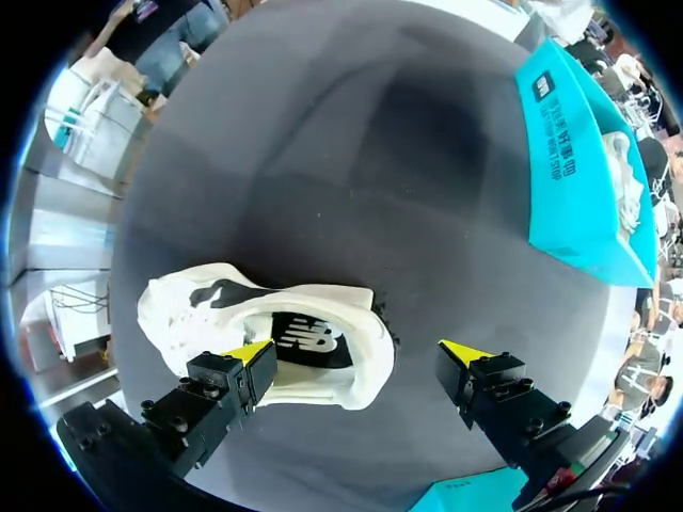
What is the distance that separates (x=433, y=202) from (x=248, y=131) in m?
0.244

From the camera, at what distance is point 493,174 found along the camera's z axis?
0.233 metres

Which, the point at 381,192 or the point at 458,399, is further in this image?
the point at 381,192

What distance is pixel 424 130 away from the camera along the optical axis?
23.2cm

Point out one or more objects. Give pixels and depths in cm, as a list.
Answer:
- dark insole (303, 340): 18.2 cm

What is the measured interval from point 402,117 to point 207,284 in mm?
283

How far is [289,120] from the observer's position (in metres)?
0.228

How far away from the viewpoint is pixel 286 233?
0.737 ft

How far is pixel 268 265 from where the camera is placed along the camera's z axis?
0.732ft

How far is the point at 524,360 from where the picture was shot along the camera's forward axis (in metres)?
0.229

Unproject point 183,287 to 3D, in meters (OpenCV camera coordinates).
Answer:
(-0.167, 0.024, 0.167)

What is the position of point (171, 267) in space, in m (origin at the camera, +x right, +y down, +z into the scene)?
(-0.242, 0.006, 0.219)

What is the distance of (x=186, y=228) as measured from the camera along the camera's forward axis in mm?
221

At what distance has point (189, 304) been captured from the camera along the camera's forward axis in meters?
0.152

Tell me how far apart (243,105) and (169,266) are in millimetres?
241

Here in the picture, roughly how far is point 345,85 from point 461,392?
0.333 meters

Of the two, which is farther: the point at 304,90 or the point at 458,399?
the point at 304,90
